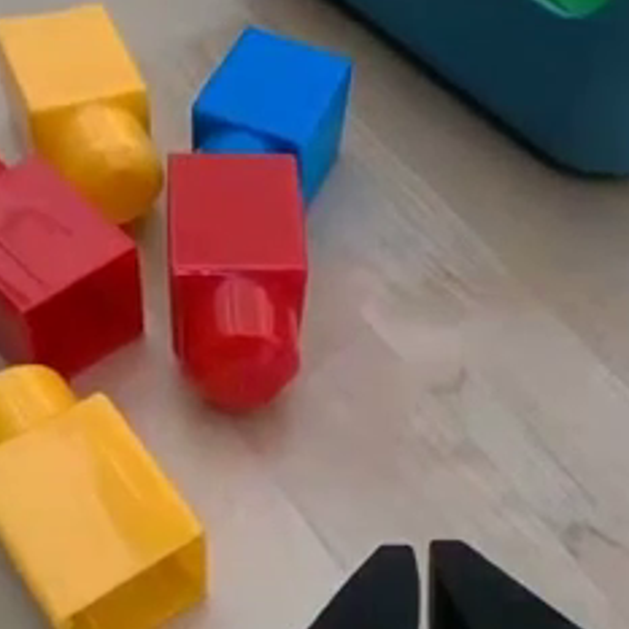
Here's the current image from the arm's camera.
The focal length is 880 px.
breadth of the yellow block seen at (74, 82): 30 millimeters
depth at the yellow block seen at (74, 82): 220 millimeters
